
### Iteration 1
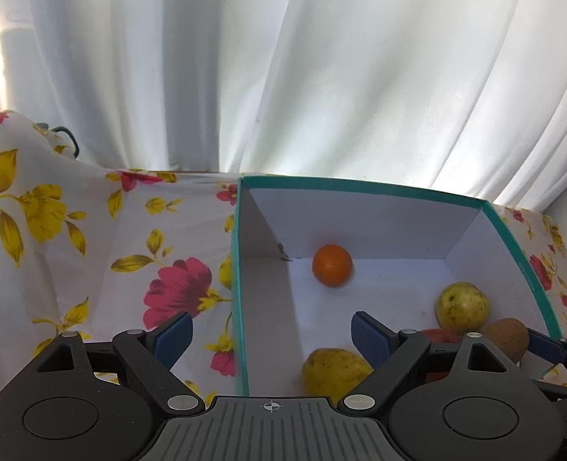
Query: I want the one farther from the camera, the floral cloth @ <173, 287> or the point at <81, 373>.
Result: floral cloth @ <173, 287>

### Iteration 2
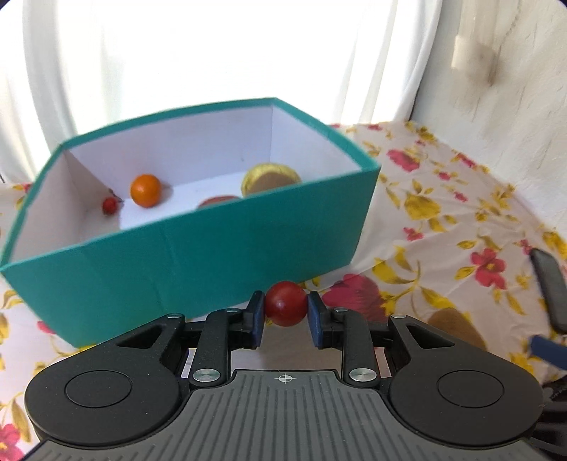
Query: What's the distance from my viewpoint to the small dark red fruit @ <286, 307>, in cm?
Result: 12.5
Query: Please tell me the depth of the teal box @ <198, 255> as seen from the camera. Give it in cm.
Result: 15.8
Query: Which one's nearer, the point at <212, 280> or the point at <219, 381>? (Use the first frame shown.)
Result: point at <219, 381>
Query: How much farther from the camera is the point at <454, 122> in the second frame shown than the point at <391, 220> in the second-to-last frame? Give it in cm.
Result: 20.8
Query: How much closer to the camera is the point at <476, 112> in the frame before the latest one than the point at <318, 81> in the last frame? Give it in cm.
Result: 10.3
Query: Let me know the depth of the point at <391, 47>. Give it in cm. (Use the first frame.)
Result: 29.2
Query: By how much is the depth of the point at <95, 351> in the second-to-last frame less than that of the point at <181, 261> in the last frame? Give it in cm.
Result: 8.1
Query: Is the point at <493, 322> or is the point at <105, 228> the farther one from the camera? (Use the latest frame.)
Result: point at <105, 228>
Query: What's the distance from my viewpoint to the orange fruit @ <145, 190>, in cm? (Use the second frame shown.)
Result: 28.5
